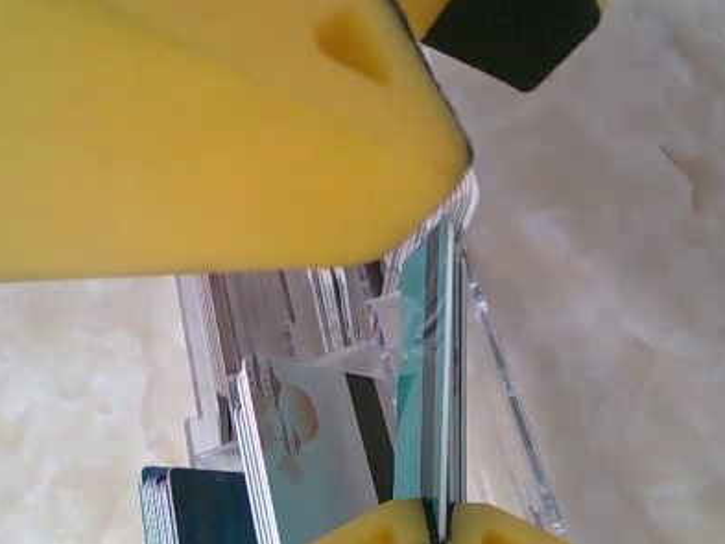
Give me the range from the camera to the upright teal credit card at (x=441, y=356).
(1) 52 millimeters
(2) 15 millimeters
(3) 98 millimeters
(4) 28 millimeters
(3) 98 millimeters
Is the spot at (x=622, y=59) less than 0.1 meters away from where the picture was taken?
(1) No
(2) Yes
(1) No
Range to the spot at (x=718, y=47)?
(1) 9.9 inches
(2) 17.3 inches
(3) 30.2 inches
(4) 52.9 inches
(1) 9.9 inches
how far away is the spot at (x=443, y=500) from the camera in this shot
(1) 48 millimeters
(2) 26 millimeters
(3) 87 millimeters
(3) 87 millimeters
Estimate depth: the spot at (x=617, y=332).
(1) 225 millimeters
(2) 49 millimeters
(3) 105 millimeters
(1) 225 millimeters
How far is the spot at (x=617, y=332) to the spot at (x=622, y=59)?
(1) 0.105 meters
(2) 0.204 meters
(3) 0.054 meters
(1) 0.105 meters
